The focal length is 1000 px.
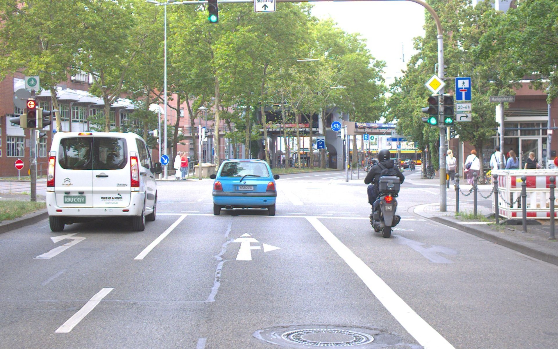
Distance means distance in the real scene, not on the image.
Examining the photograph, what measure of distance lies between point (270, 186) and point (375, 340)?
50.6ft

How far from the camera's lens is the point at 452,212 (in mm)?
26587

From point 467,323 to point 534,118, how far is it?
53.9 metres

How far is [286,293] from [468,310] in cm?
216

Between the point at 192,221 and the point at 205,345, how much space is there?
14407 millimetres

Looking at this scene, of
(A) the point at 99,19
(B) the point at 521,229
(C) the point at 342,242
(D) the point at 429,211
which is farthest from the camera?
(A) the point at 99,19

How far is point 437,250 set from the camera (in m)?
16.3

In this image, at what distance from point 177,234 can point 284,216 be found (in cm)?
581

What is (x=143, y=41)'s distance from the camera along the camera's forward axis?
79215 millimetres

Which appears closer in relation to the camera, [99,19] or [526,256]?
[526,256]

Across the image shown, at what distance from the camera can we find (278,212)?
25.8 meters

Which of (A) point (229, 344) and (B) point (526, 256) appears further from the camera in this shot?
(B) point (526, 256)

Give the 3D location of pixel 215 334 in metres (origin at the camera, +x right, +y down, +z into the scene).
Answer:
(-0.53, 1.40, 8.59)

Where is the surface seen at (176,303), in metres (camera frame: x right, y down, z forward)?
(-1.04, 1.36, 10.31)

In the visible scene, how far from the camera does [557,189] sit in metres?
20.4

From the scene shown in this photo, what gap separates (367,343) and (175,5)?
61647mm

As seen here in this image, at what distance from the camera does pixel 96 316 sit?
31.1 ft

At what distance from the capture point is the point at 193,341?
27.0 feet

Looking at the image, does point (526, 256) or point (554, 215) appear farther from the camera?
point (554, 215)

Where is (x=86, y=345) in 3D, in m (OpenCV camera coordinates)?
(-1.52, 1.39, 7.97)

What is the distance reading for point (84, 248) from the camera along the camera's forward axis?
15827 mm

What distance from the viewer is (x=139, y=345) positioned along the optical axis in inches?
318

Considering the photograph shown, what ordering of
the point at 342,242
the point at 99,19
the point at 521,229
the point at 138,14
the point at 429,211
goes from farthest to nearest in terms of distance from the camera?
1. the point at 138,14
2. the point at 99,19
3. the point at 429,211
4. the point at 521,229
5. the point at 342,242
